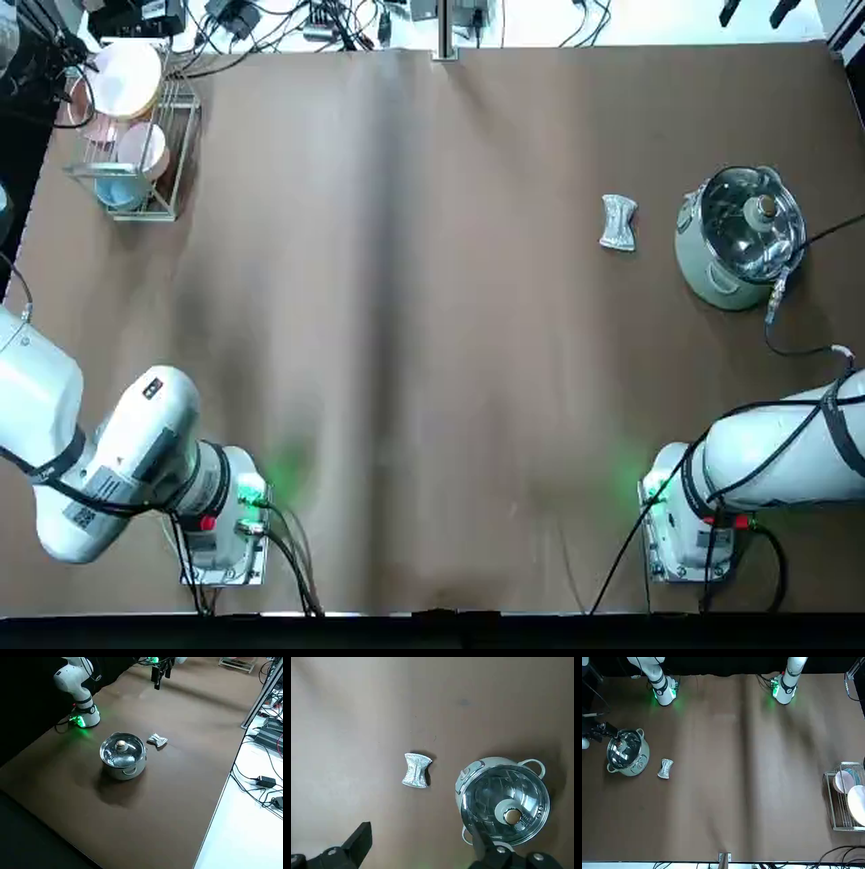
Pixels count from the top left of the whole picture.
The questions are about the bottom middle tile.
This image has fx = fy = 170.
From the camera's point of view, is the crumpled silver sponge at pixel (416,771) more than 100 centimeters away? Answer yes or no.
No
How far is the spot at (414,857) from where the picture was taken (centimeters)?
The spot at (414,857) sits about 66.5 centimeters away.
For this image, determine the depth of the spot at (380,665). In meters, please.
Roughly 0.552 meters from the viewpoint.
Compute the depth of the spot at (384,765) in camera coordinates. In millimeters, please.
Maybe 608 millimeters.
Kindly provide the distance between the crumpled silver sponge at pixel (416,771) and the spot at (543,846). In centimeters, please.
Roughly 54.1 centimeters.
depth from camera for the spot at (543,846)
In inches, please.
Looks like 24.6 inches.
